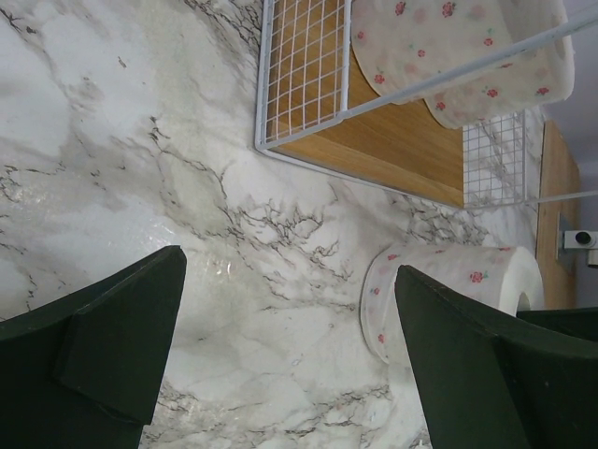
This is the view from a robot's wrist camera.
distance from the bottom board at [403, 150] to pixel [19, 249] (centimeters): 31.2
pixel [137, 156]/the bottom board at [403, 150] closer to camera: pixel [137, 156]
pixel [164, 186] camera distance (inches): 8.5
